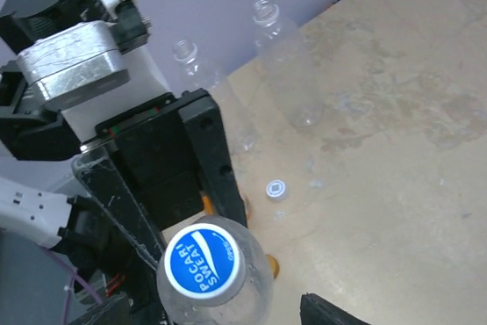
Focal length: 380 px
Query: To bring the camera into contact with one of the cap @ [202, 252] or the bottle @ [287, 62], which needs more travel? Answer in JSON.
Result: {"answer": "the bottle"}
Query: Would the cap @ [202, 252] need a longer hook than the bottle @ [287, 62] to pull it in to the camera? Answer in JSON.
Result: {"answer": "no"}
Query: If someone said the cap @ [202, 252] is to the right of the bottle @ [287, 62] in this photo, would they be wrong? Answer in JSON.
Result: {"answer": "yes"}
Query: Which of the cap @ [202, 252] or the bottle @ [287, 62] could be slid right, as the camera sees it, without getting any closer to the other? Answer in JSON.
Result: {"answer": "the bottle"}
